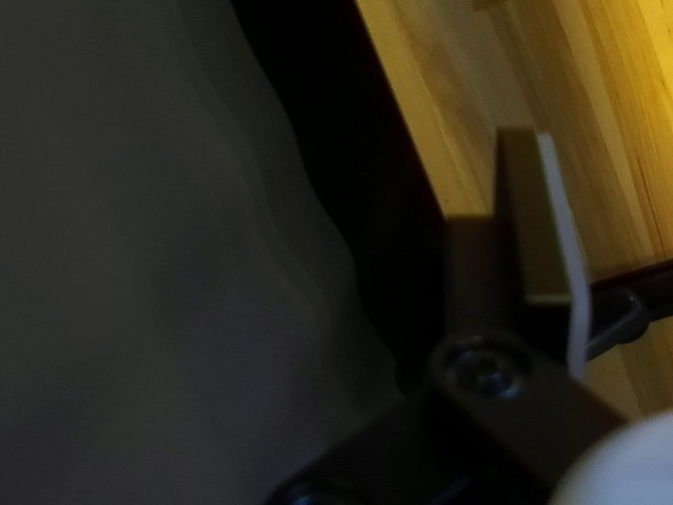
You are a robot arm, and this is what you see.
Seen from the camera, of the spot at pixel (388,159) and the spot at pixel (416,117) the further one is the spot at pixel (388,159).
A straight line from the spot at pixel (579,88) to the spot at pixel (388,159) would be 18 cm long.
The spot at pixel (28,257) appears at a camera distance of 45 cm.
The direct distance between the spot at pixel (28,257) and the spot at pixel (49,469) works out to 9 cm.
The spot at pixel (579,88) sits 48 cm from the camera.
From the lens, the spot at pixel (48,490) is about 43 cm away.
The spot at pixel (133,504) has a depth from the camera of 46 cm.
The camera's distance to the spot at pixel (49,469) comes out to 43 cm.
